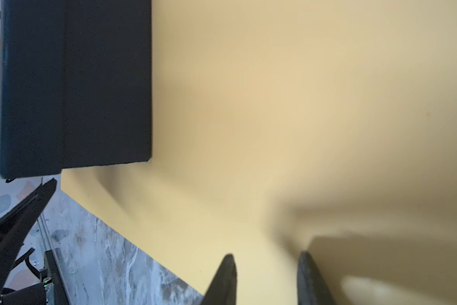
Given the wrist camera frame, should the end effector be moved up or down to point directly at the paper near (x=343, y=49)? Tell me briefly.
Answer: Camera frame says up.
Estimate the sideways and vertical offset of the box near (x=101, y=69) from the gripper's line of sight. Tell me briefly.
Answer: Translate 0.103 m to the left and 0.042 m up.
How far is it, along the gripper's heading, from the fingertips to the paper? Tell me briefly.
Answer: About 0.022 m along the axis.
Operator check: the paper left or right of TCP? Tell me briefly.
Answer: Right, I think.
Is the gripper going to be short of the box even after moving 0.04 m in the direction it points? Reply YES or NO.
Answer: YES
